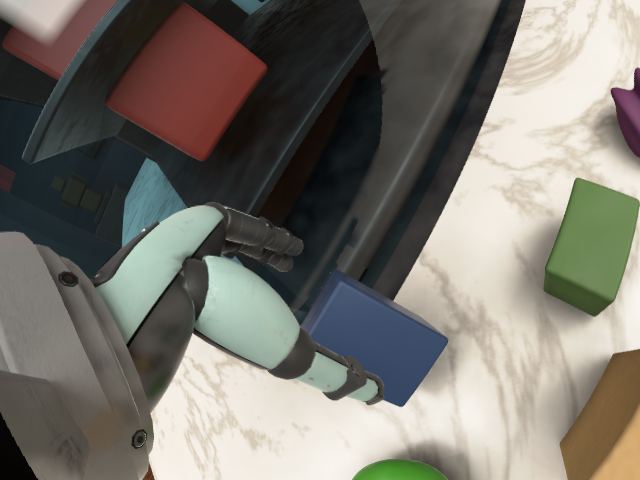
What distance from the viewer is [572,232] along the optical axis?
0.417 ft

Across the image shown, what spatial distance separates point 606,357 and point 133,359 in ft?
0.834

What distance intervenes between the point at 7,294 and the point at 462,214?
0.283 m

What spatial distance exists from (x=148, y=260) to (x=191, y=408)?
479 mm

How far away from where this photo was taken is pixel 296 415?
0.908 ft

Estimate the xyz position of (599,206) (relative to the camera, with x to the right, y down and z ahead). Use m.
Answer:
(0.168, -0.020, 0.118)

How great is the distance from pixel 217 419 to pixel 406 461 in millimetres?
309

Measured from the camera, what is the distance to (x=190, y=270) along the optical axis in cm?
7.3

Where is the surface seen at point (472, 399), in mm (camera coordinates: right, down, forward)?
(116, 121, 179)

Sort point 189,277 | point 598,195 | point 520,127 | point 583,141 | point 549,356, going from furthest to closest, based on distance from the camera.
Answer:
point 520,127, point 583,141, point 549,356, point 598,195, point 189,277

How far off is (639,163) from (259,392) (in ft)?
1.540

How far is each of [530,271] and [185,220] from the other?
23.2 cm

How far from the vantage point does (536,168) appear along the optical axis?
0.207 metres

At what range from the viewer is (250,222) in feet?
0.442

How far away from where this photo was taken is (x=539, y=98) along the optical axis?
8.63 inches

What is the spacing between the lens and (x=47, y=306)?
28 millimetres

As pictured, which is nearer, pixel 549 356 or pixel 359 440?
pixel 549 356

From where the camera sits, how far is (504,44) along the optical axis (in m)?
0.267

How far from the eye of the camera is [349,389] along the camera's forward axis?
0.100 meters

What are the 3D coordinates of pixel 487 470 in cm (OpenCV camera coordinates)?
(12.4, 17.1, 14.4)

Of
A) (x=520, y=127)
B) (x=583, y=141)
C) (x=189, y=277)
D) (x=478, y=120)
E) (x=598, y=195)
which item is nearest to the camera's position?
(x=189, y=277)

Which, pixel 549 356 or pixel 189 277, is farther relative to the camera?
pixel 549 356

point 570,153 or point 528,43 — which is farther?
point 528,43
